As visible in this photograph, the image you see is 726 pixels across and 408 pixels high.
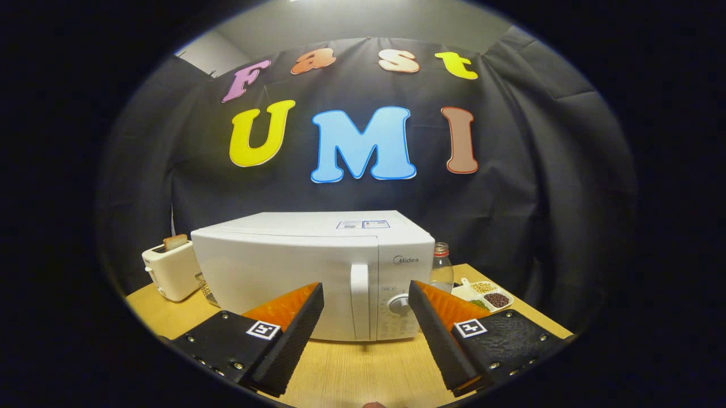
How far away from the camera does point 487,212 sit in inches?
21.89

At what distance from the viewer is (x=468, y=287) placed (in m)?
0.396

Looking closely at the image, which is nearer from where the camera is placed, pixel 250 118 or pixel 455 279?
pixel 455 279

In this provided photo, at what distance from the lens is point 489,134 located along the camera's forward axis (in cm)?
52.2

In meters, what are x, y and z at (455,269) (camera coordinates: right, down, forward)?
(0.287, 0.220, 0.539)

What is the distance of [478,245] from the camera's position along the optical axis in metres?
0.571

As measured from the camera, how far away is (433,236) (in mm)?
587

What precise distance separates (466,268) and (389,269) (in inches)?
18.25

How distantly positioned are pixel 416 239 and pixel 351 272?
0.280ft

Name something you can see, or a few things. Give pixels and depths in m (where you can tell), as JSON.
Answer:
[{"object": "white toaster", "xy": [170, 269]}, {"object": "wire basket", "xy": [205, 288]}, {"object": "wooden table", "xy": [351, 368]}, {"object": "white microwave", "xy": [295, 266], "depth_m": 0.203}, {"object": "clear bottle", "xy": [441, 266]}, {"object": "control dial", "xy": [400, 305], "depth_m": 0.215}]

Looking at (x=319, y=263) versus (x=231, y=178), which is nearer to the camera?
(x=319, y=263)

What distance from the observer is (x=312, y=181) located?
58.9 centimetres

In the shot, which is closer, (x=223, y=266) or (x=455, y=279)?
(x=223, y=266)

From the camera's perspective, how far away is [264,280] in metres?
0.206

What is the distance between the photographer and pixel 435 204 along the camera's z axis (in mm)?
581

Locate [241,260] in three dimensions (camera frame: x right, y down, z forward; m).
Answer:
(-0.173, 0.077, 0.202)

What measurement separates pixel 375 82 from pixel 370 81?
0.83 inches

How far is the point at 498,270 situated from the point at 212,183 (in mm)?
1217
